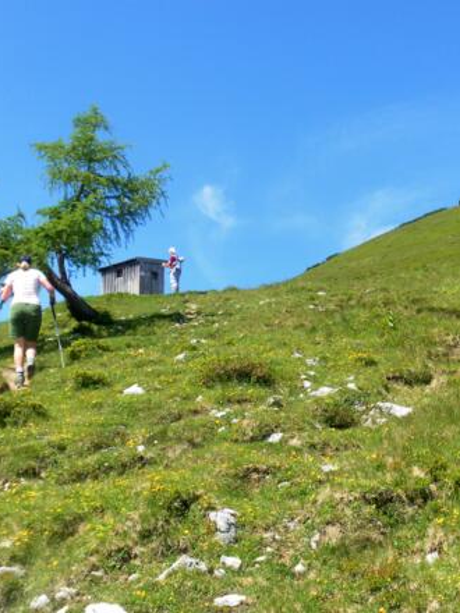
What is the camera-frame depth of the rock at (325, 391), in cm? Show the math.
Edges: (309, 393), (336, 390)
Physical size across the view ≈ 23.9 cm
Size in pixels = √((336 - 309)² + (393 - 390)²) = 27 px
Focal length ≈ 830 px
Distance = focal length × physical size / size in pixels = 830 × 23.9 / 27 = 734.7 cm
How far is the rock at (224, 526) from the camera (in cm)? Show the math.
Edges: (222, 508), (223, 543)
Physical size across the view ≈ 17.6 cm
Size in pixels = √((223 - 222)² + (543 - 508)²) = 35 px
Distance = focal length × physical size / size in pixels = 830 × 17.6 / 35 = 417.4 cm
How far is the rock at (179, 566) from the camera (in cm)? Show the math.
Edges: (156, 577), (207, 567)
Physical size across the view ≈ 24.8 cm
Size in pixels = √((207 - 156)² + (577 - 567)²) = 52 px
Distance = focal length × physical size / size in pixels = 830 × 24.8 / 52 = 395.8 cm
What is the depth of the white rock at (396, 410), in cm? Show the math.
Edges: (376, 403), (411, 412)
Physical size across the view ≈ 27.2 cm
Size in pixels = √((411 - 376)² + (412 - 403)²) = 36 px
Distance = focal length × physical size / size in pixels = 830 × 27.2 / 36 = 627.1 cm
